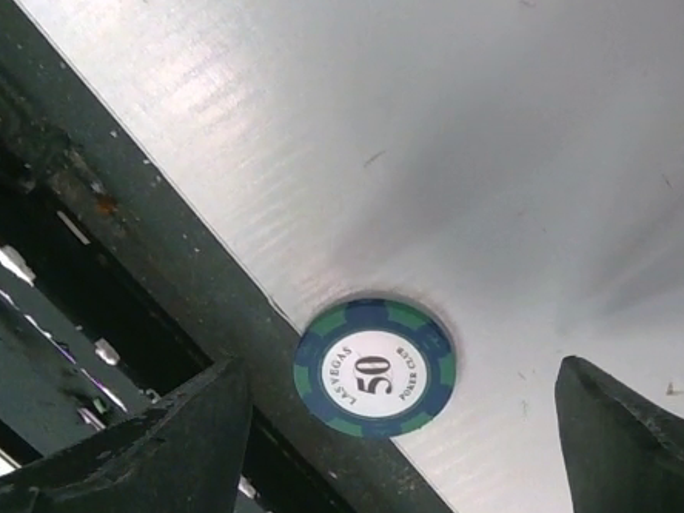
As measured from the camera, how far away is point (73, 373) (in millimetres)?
173

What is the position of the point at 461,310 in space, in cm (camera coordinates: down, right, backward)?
(1.3, 2.9, -15.7)

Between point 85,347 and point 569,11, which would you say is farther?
point 85,347

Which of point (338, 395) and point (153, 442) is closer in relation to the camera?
point (153, 442)

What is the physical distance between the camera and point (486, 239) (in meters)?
0.148

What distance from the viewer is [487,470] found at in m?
0.176

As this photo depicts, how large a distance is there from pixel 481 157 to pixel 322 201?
0.117 feet

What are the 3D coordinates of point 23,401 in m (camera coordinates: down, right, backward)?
(0.038, -0.082, -0.178)

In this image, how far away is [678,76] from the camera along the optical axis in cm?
12.9

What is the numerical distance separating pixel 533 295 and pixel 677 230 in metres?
0.035

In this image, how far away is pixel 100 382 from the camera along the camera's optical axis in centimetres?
17.3

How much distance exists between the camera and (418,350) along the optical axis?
16.0 cm

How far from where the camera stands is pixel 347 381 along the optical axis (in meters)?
0.166

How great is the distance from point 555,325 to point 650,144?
0.047 metres

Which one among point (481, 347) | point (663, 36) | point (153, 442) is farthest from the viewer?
point (481, 347)

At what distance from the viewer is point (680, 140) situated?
13.4 cm

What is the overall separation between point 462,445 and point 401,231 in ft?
0.211

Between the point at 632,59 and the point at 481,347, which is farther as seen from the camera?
the point at 481,347

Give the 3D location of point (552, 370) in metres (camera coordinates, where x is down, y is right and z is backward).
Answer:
(0.029, 0.053, -0.161)

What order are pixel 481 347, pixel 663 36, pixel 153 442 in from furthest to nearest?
pixel 481 347 → pixel 663 36 → pixel 153 442

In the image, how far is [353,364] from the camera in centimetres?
16.3

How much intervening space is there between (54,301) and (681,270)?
0.485 feet
